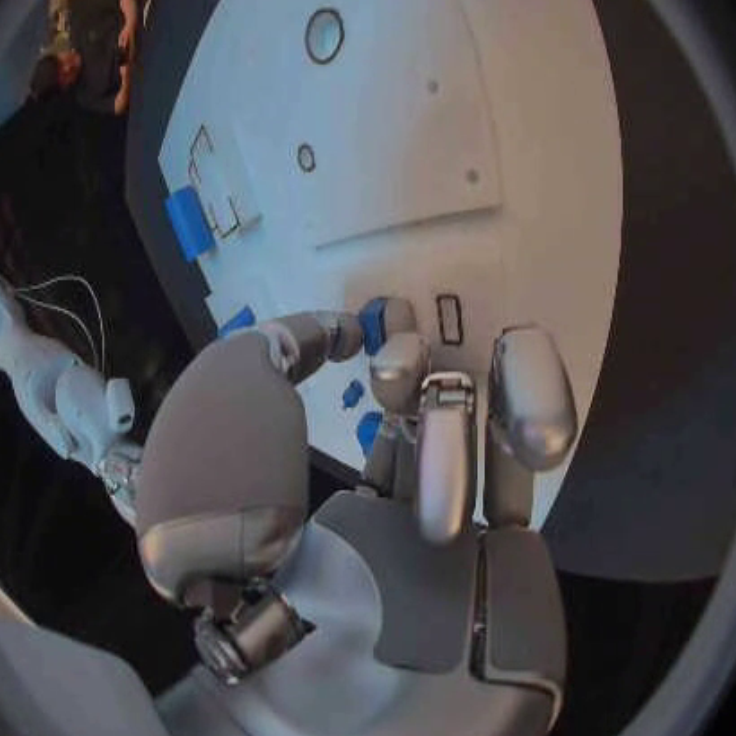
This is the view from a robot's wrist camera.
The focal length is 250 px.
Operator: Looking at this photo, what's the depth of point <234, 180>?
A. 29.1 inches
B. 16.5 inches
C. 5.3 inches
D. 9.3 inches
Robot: C
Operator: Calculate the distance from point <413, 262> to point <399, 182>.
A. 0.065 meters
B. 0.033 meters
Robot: B
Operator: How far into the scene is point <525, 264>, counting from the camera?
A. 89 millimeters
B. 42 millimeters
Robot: A
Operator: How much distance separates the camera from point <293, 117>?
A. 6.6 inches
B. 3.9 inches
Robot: B
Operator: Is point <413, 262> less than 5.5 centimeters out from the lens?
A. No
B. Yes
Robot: A
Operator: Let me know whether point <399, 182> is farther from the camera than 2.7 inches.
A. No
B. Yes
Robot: B
